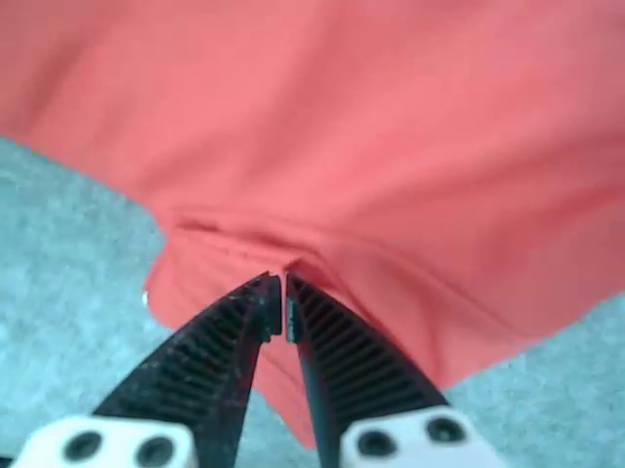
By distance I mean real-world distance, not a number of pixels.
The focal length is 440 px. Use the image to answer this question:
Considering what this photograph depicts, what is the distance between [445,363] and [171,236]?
0.112 metres

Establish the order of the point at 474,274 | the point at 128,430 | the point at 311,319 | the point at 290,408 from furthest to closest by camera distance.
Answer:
the point at 290,408 > the point at 474,274 > the point at 311,319 > the point at 128,430

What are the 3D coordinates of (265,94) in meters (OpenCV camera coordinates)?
(-0.013, -0.040, 0.133)

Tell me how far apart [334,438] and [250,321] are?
0.038 metres

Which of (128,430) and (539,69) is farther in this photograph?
(539,69)

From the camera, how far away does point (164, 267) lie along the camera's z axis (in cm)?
16.2

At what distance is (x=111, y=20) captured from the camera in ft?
0.424

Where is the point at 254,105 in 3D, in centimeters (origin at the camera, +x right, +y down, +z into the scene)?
(-1.6, -3.7, 13.5)

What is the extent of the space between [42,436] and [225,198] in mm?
88

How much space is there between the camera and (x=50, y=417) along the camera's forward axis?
0.658ft

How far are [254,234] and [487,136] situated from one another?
8.1 centimetres

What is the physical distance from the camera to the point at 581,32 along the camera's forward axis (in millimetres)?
130

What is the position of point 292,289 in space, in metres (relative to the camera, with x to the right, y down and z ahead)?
(-0.004, 0.017, 0.125)

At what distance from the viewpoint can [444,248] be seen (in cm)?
15.1

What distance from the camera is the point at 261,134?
13.8 cm

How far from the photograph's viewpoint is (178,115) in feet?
0.449

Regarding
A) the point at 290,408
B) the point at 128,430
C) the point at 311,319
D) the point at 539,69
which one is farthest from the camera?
the point at 290,408

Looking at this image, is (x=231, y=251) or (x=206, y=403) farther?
(x=231, y=251)

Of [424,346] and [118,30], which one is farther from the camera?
[424,346]

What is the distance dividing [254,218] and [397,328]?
0.217ft

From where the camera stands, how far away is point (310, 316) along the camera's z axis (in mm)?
113

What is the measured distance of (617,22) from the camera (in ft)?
0.422

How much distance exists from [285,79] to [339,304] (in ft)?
0.222
